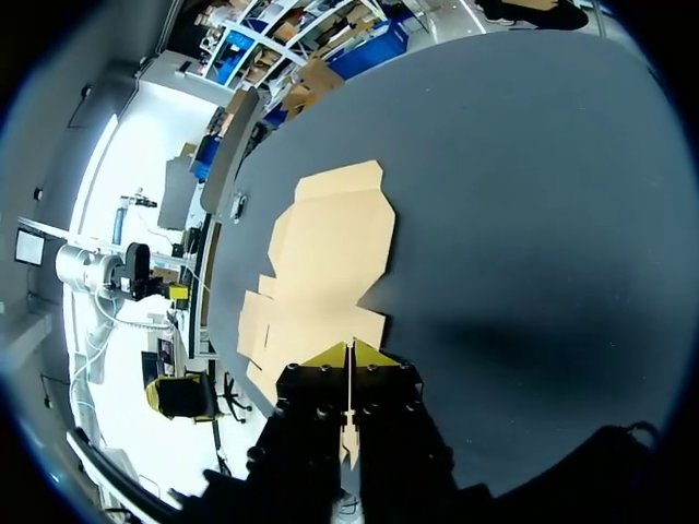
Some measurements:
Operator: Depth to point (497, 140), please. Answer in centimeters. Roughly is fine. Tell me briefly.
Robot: Estimated at 17 cm.
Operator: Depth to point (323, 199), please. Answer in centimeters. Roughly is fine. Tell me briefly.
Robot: Estimated at 33 cm.
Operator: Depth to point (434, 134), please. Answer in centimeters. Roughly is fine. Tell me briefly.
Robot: Estimated at 22 cm.
